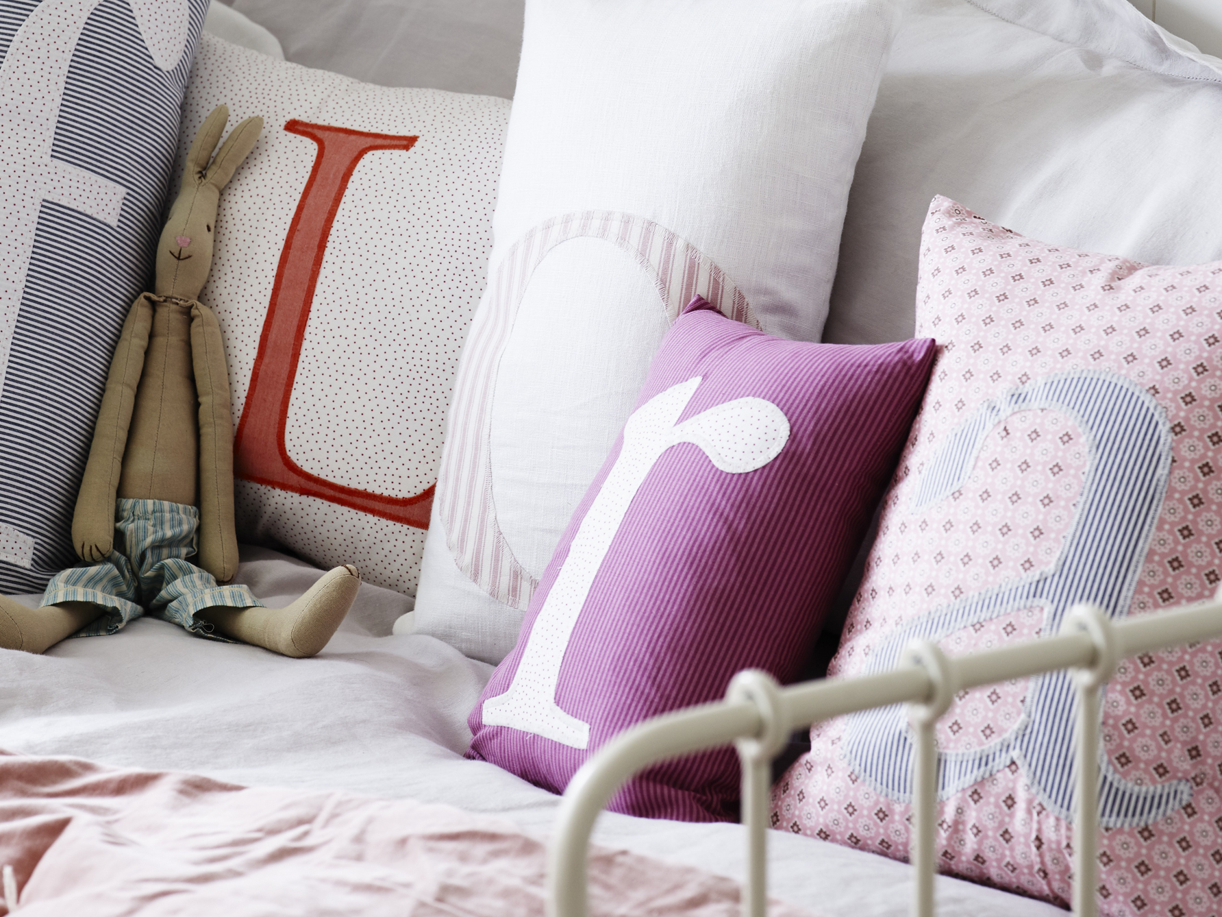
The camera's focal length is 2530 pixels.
### How much distance separates the camera from the point at [568, 227] (feet)?
4.9 feet

### In three-dimensional space, how far apart are the polka dot pillow @ [344, 298] and the point at [698, 116] (feet)?
0.9 feet

### Depth reading at the purple corduroy pillow @ [703, 550] (feet)?
4.3 feet

### From where this photo was taken, how far away is the polka dot pillow @ [344, 298] (feet)?
5.3 feet

### Guess how far the white linen pillow @ [637, 234] is from the lens. Answer in feet.
4.8 feet

### From this vantage point, how far off is the stuffed bunny toy (feet)?
5.2 feet

### Work out how far the point at [320, 696] is from the camera's viewpoint. Answer in feet.
4.6 feet

